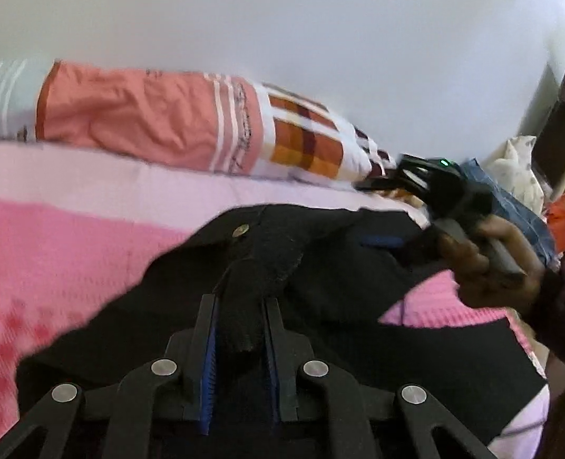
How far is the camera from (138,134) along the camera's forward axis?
0.400 m

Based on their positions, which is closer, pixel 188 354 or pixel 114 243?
pixel 188 354

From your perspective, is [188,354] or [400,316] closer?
[188,354]

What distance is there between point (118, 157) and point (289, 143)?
26.3cm

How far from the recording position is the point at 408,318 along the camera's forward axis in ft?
1.257

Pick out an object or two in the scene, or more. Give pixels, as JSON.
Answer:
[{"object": "black pants", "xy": [342, 286]}]

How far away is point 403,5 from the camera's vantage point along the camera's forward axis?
577 mm

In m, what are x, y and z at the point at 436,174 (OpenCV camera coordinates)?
(0.175, -0.059, 0.334)

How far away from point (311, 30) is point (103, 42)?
0.388 meters

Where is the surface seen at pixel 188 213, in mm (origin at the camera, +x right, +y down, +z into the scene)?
(-107, -18, 362)

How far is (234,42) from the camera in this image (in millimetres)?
511

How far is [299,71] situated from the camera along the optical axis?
59.9cm

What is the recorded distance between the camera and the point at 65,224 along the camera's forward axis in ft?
0.859

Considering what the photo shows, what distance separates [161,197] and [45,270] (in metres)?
0.171

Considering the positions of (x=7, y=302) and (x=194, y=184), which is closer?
(x=7, y=302)

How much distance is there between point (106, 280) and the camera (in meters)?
0.241

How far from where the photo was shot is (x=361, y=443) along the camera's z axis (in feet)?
0.173

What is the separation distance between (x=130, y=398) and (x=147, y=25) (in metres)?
0.556
